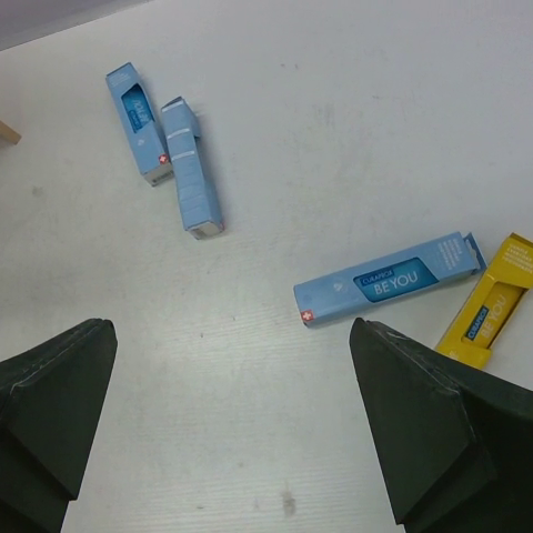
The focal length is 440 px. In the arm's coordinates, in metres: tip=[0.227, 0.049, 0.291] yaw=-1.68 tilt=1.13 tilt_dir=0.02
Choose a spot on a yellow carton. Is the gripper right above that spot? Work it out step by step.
Yellow carton: at (518, 265)
Spot straight below the gripper: (307, 356)
Gap right in the picture ~ 0.183 m
Gap up in the picture ~ 0.072 m
Picture right, in the arm's axes = (cos(yaw), sin(yaw)) = (cos(-1.68), sin(-1.68)) = (-0.109, -0.994)
Picture up, in the arm's axes = (-sin(yaw), cos(yaw)) = (0.994, -0.109)
Move = gap right * picture right + gap up * picture up = 0.183 * (-0.109, -0.994) + 0.072 * (0.994, -0.109) = (0.052, -0.190) m
Goal = tip + move = (0.227, 0.049) + (0.052, -0.190) = (0.279, -0.141) m
Distance to move = sqrt(0.052**2 + (-0.190)**2) = 0.197 m
Lined up (within 0.02 m)? 0.197 >= 0.02, so no
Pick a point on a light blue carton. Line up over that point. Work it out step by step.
Light blue carton: at (199, 205)
Spot straight below the gripper: (307, 356)
Gap right in the picture ~ -0.103 m
Gap up in the picture ~ 0.154 m
Picture right, in the arm's axes = (cos(yaw), sin(yaw)) = (cos(-1.68), sin(-1.68)) = (-0.109, -0.994)
Picture up, in the arm's axes = (-sin(yaw), cos(yaw)) = (0.994, -0.109)
Move = gap right * picture right + gap up * picture up = -0.103 * (-0.109, -0.994) + 0.154 * (0.994, -0.109) = (0.164, 0.086) m
Goal = tip + move = (0.227, 0.049) + (0.164, 0.086) = (0.391, 0.135) m
Distance to move = sqrt(0.164**2 + 0.086**2) = 0.185 m
Already lined up (within 0.02 m)? 0.185 >= 0.02, so no
